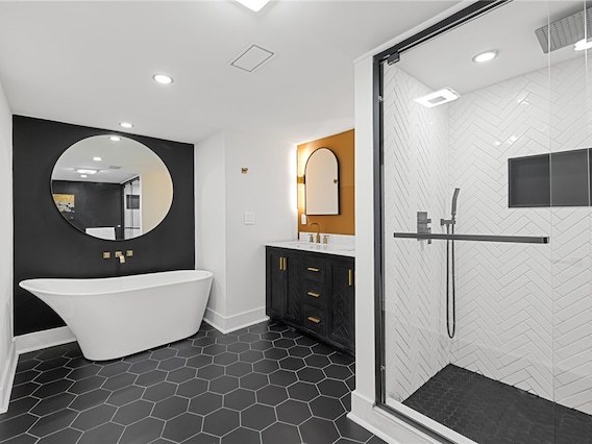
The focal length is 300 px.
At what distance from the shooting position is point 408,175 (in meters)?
2.05

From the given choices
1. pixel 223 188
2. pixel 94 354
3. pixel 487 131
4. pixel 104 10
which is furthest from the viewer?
pixel 223 188

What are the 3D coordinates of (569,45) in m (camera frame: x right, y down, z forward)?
(1.35, -0.87, 1.52)

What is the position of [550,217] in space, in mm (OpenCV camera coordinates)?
(1230, -23, 1494)

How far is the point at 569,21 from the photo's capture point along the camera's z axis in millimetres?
1484

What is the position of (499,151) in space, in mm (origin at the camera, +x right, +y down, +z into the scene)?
(1222, -423, 1851)

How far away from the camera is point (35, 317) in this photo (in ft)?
10.0

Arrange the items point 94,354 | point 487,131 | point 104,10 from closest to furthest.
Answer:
1. point 104,10
2. point 487,131
3. point 94,354

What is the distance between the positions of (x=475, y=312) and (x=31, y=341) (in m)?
4.01

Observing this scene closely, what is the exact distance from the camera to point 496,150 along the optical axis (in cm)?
186

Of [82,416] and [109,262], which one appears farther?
[109,262]

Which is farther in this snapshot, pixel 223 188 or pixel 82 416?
pixel 223 188

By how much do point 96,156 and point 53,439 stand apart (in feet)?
9.14

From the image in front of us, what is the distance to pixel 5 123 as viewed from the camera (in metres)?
2.57

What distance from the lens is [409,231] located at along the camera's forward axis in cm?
202

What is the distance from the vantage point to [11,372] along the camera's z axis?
2.47 m

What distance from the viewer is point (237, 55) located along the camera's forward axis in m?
1.95

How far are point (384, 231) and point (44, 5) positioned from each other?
86.0 inches

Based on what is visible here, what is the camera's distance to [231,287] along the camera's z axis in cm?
354

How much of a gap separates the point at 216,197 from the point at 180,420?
7.71ft

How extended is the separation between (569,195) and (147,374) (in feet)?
10.1

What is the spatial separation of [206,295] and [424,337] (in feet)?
7.45
